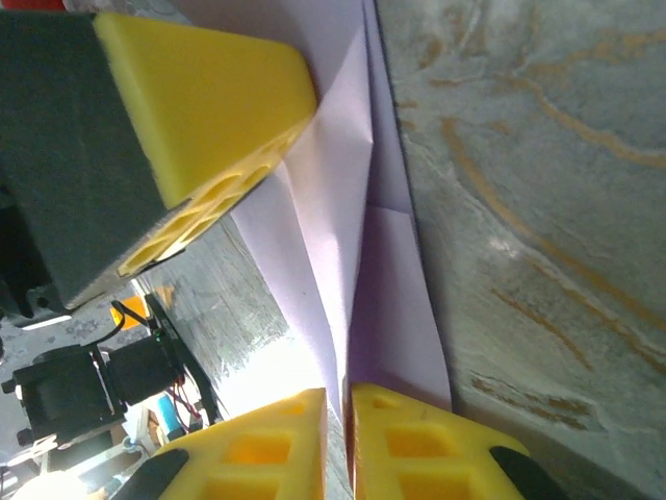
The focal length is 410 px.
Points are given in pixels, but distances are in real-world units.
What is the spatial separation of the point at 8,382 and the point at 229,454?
0.40 m

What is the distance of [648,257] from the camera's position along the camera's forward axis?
4.9cm

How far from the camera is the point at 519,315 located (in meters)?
0.07

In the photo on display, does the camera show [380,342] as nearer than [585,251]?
No

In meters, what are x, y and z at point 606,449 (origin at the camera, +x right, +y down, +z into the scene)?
(0.042, 0.030, 0.062)

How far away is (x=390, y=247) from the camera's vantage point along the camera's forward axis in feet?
0.28

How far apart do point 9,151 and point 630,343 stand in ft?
0.35

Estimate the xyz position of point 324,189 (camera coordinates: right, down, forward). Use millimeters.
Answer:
(-2, -14, 94)

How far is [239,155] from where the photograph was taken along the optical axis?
7.6 cm

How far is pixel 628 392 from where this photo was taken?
56mm

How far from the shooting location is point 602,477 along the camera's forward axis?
2.51 inches

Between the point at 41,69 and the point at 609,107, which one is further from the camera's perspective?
the point at 41,69

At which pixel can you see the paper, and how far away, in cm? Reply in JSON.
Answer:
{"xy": [343, 188], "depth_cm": 8.8}

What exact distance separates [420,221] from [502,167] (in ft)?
0.07

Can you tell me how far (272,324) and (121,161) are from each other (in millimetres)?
110

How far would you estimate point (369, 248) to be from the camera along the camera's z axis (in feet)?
0.29

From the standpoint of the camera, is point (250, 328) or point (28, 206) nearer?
point (28, 206)

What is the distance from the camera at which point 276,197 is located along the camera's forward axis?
12.0 centimetres
